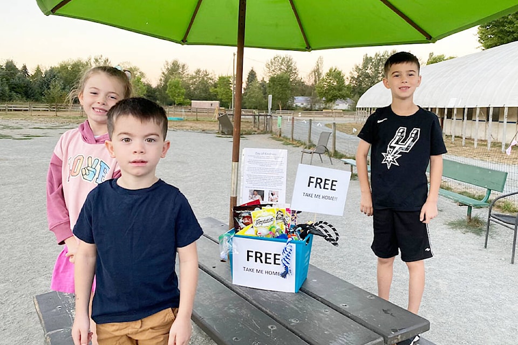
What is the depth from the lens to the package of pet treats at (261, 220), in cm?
192.0
